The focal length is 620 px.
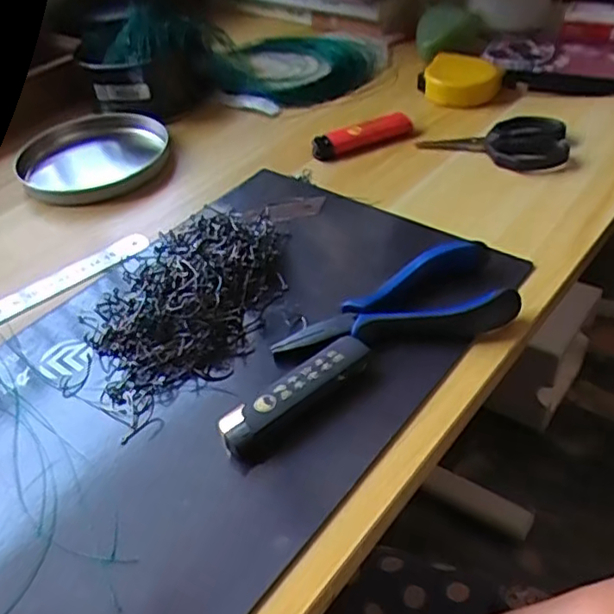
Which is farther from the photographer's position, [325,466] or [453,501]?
[453,501]

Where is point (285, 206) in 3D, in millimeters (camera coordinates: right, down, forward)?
(-14, -65, 403)

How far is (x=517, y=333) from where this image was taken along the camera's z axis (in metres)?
0.307

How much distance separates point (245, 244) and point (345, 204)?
0.278ft

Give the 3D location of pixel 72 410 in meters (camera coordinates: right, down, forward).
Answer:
(-0.111, 0.049, 0.294)

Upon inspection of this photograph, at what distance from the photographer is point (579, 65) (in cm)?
54.0

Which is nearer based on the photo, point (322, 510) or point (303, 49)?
point (322, 510)

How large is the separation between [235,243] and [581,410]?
1118 mm

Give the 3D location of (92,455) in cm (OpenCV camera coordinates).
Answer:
(-9.4, 6.5, 27.3)

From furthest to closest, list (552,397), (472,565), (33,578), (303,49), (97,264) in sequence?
(552,397)
(472,565)
(303,49)
(97,264)
(33,578)

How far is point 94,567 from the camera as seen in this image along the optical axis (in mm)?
234

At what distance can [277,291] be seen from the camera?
340mm

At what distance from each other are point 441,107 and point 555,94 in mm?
87

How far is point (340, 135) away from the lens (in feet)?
1.456

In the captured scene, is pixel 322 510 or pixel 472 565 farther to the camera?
pixel 472 565

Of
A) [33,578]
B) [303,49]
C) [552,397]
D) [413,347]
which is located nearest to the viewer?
[33,578]

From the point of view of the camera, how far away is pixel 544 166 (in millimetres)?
410

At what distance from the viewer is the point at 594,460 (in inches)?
46.81

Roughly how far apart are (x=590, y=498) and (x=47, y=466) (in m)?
1.105

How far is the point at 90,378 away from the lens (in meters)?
0.307

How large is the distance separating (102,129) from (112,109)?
3.3 cm

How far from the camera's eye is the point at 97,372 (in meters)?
0.309

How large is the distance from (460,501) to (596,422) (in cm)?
36.7
